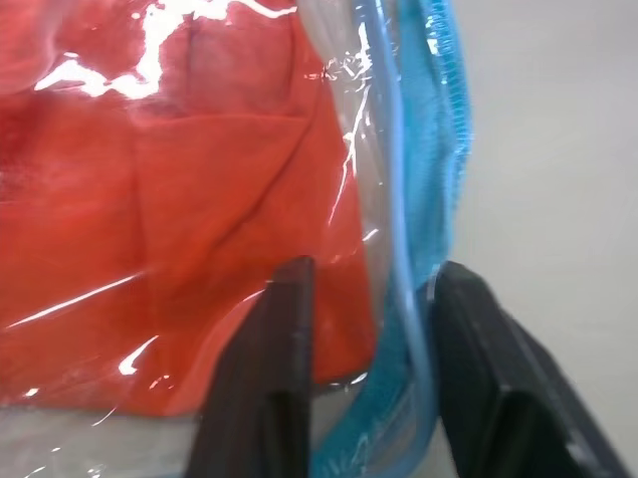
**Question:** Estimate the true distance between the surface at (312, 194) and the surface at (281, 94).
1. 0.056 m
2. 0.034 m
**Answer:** 2. 0.034 m

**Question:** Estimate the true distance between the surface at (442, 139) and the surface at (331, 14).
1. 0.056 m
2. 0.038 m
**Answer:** 1. 0.056 m

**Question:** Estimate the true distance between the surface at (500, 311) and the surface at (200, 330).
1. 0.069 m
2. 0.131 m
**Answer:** 1. 0.069 m

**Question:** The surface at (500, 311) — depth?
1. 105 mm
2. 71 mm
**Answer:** 2. 71 mm

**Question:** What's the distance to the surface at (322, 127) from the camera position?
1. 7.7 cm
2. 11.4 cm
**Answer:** 2. 11.4 cm

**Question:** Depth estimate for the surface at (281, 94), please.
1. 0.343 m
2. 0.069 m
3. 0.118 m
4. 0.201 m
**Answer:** 3. 0.118 m

